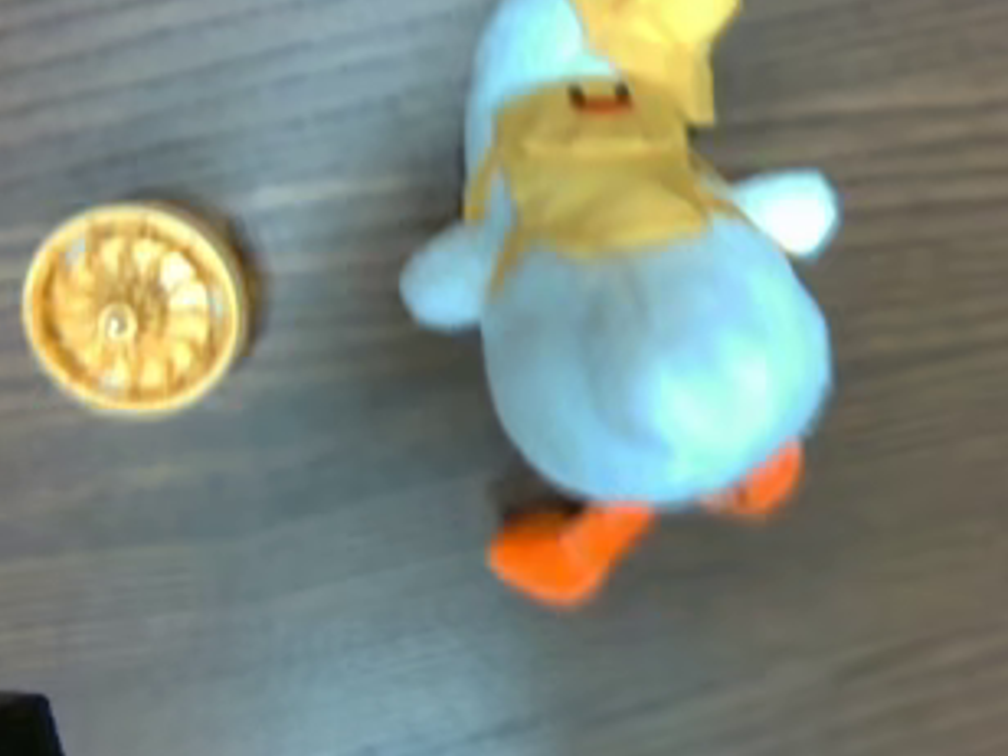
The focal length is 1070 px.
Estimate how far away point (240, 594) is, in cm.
29.4
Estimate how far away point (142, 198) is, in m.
0.27
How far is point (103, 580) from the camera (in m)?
0.29
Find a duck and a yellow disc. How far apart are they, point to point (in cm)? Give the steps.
Duck: pixel (610, 266), depth ≈ 21.4 cm
Yellow disc: pixel (139, 299), depth ≈ 25.0 cm
Gap in the image plane ≈ 10.9 cm
Depth gap = 25.0 - 21.4 = 3.6 cm
Total distance = √(gap in the image plane² + depth gap²) = √(10.9² + 3.6²) = 11.5 cm
